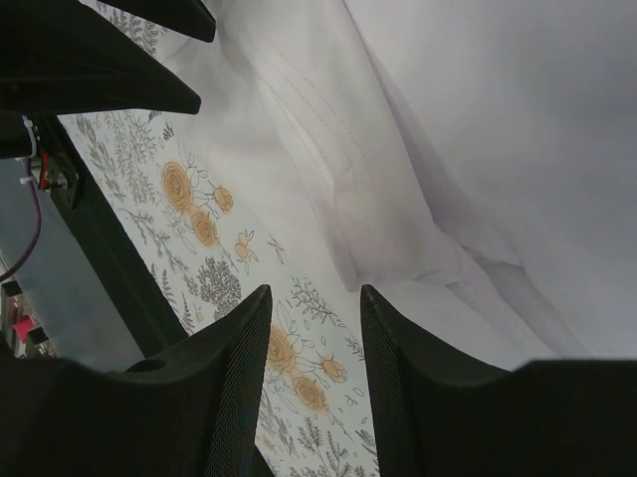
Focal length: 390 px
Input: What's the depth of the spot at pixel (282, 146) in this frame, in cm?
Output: 21.4 centimeters
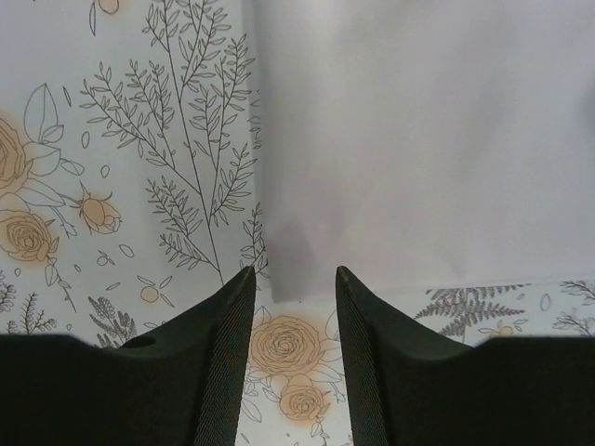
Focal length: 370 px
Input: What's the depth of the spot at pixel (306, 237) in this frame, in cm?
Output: 18.0 centimeters
